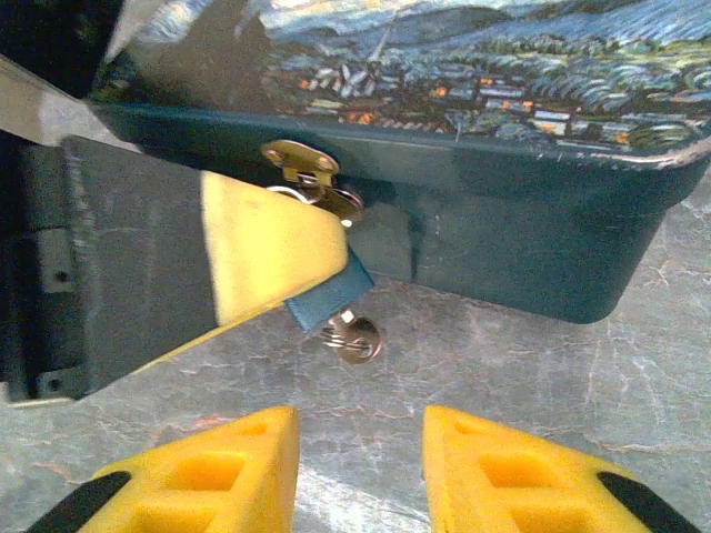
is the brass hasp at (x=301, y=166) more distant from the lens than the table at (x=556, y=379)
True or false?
False
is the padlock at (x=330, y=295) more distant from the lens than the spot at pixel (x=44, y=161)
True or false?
True
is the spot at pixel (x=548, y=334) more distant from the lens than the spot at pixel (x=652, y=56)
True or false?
True
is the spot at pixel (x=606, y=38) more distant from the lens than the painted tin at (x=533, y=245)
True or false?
False
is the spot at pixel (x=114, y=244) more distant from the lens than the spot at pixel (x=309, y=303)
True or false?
False
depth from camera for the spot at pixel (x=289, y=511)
0.085 metres
